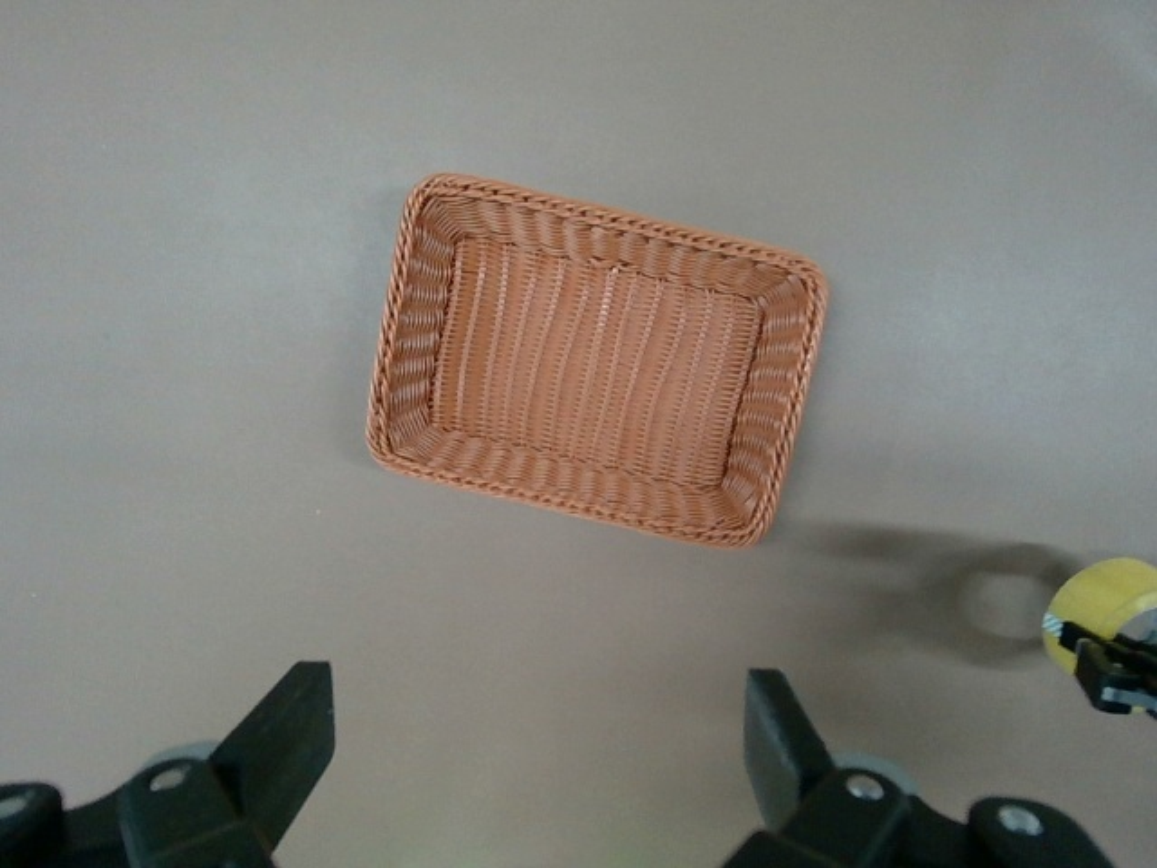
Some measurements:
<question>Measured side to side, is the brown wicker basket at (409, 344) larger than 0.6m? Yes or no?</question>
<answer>No</answer>
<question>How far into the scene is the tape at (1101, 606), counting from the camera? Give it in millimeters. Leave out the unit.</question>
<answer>494</answer>
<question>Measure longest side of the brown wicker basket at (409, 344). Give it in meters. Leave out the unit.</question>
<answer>0.343</answer>
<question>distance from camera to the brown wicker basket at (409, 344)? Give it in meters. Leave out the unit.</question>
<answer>0.584</answer>
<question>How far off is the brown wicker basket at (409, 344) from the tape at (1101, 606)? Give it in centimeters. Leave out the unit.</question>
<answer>55.9</answer>
